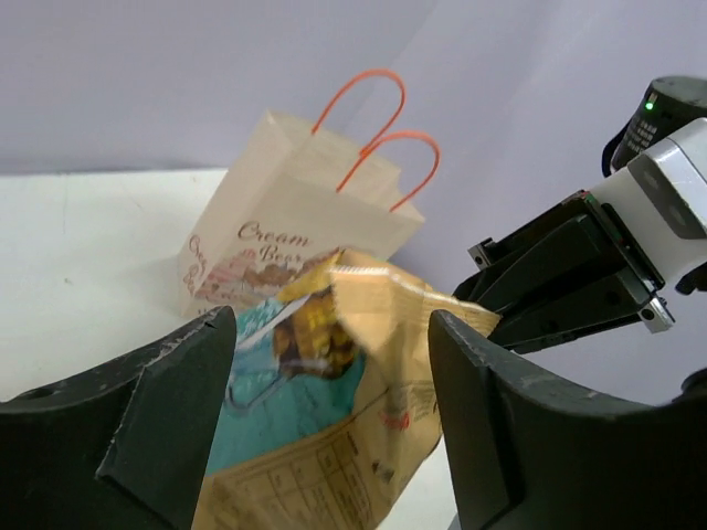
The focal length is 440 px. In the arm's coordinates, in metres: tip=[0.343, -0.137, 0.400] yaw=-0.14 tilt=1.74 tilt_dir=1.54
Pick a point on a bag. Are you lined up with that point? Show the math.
Bag: pixel (288, 204)
Where the gripper would land if lowered straight down: (329, 317)
Error right in the picture ~ 0.023 m, ignoring height (the point only appears left of the landing spot because of the viewpoint)
Error up in the picture ~ 0.284 m
Picture right, in the arm's axes = (cos(yaw), sin(yaw)) = (cos(-0.14), sin(-0.14)) = (0.990, -0.140)
Picture up, in the arm's axes = (-sin(yaw), cos(yaw)) = (0.140, 0.990)
Move = error right * picture right + error up * picture up = 0.023 * (0.990, -0.140) + 0.284 * (0.140, 0.990) = (0.063, 0.278) m
Target = tip + move = (0.343, -0.137) + (0.063, 0.278) = (0.406, 0.141) m
Length of the move = sqrt(0.063**2 + 0.278**2) = 0.285 m
Lined up (within 0.02 m)? 0.285 >= 0.02, so no
